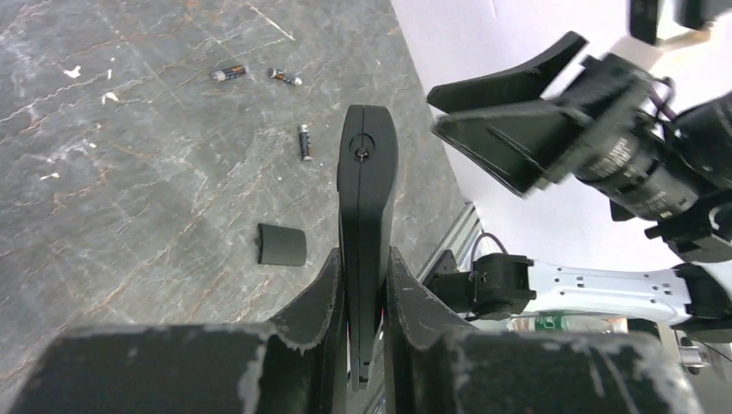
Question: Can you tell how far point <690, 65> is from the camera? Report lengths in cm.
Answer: Estimated at 58.0 centimetres.

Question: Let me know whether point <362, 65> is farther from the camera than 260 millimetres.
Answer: yes

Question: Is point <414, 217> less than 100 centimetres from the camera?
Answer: yes

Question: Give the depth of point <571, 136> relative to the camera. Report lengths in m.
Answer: 0.234 metres.

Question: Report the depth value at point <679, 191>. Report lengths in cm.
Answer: I'd say 26.6 centimetres.

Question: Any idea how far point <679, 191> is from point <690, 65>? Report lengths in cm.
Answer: It's about 47.0 centimetres.

